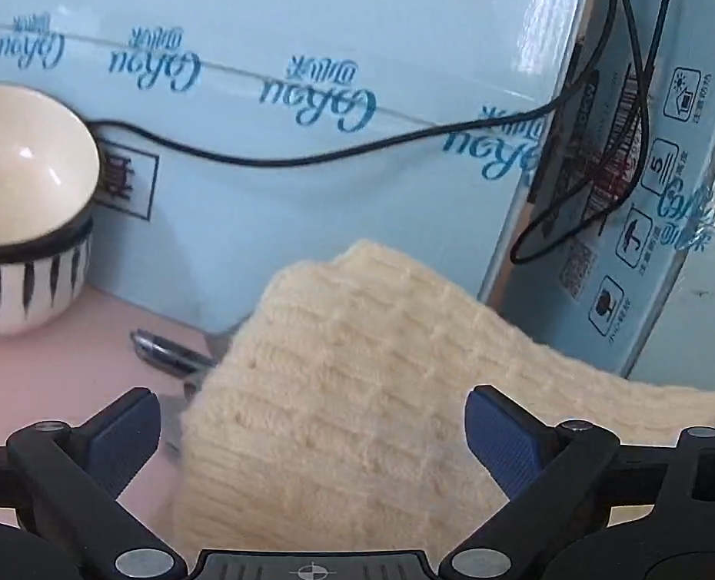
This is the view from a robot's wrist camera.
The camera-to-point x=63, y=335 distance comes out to 249 mm.
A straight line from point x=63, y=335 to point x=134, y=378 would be 44 mm long.
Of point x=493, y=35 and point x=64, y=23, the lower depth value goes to point x=493, y=35.
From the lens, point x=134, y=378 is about 245 mm away.
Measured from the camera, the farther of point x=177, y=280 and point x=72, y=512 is point x=177, y=280.
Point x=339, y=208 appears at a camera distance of 255 mm.
